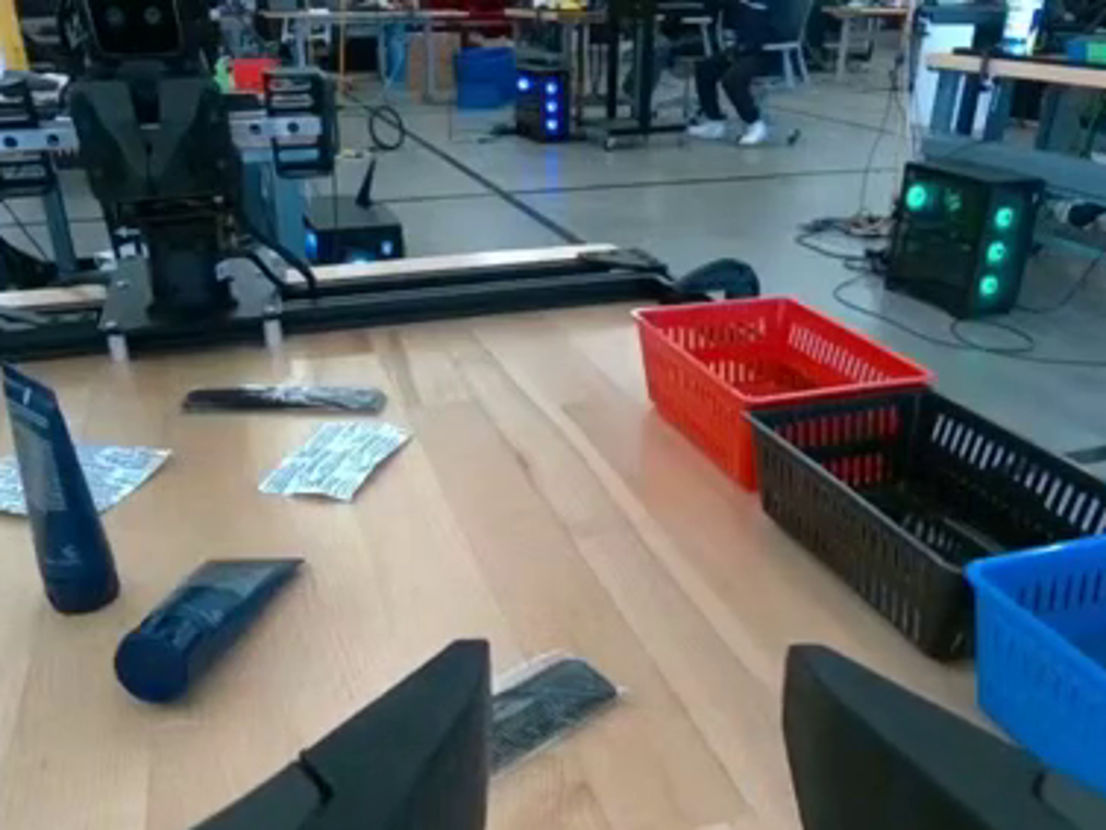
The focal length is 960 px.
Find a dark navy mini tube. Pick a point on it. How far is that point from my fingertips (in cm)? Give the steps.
Where the fingertips would meet: at (651, 683), depth: about 10.9 cm
Dark navy mini tube: at (66, 517), depth: about 38.4 cm
Ahead = object depth - fingertip depth = 38.4 - 10.9 = 27.5 cm
Right of the fingertips: about -21.0 cm
Down from the fingertips: about -2.0 cm
Total distance = sqrt(ahead^2 + right^2 + down^2) = sqrt(27.5^2 + (-21.0)^2 + (-2.0)^2) = 34.7 cm
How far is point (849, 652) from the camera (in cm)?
38.3
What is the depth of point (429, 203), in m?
4.743
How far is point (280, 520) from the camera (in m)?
0.474
